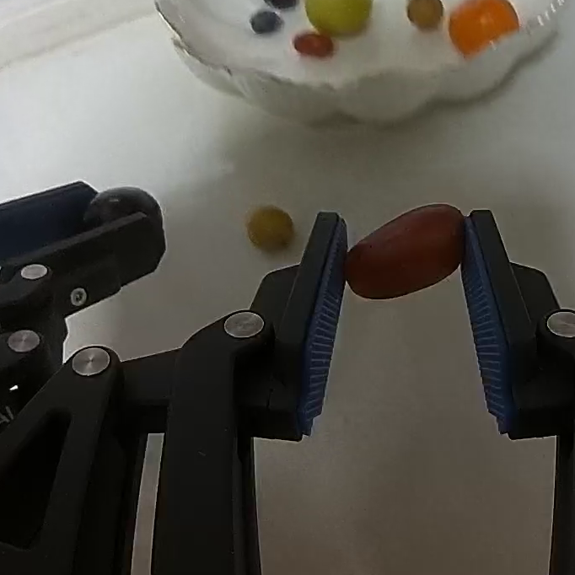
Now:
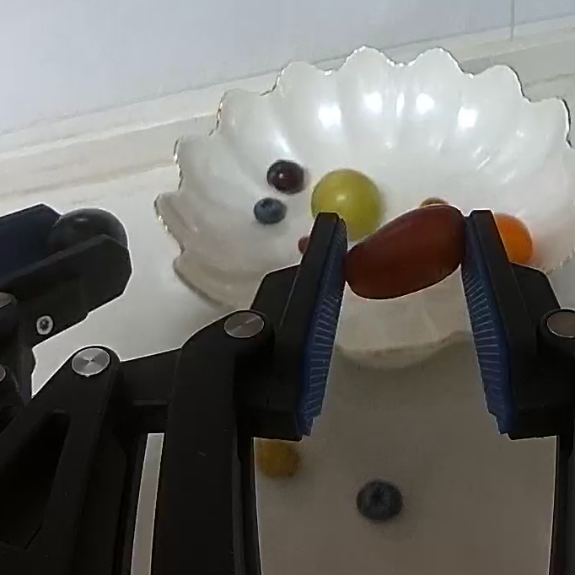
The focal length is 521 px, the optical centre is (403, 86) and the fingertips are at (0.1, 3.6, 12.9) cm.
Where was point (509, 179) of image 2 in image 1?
out of view
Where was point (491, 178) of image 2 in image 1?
out of view
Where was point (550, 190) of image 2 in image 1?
out of view
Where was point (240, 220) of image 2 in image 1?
[238, 30]
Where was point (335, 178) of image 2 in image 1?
out of view
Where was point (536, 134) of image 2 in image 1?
out of view
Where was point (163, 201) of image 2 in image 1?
[163, 1]
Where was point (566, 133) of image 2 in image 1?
out of view
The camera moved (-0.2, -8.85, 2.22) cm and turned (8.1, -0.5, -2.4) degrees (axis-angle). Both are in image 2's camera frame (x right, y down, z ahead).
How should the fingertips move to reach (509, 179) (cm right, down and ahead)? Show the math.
Same point in image 1: out of view, so can't triangulate
Depth ≈ 37.0 cm
Right of the camera ≈ 7.7 cm
Down from the camera ≈ 6.8 cm
From the fingertips = (right, down, depth) - fingertips = (7.7, 6.8, 37.0) - (0.1, 3.6, 12.9) = (7.6, 3.2, 24.1) cm
Is that point where the fingertips would close? no
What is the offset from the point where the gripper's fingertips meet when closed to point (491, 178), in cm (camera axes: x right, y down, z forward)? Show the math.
Same point in image 1: out of view, so can't triangulate
Depth ≈ 37.9 cm
Right of the camera = (x - centre x) · depth / focal length = (491 - 403) · 37.9 / 521 = 6.4 cm
Down from the camera = (y - centre y) · depth / focal length = (178 - 86) · 37.9 / 521 = 6.7 cm
From the fingertips = (right, down, depth) - fingertips = (6.4, 6.7, 37.9) - (0.1, 3.6, 12.9) = (6.3, 3.1, 25.0) cm
Is that point where the fingertips would close? no
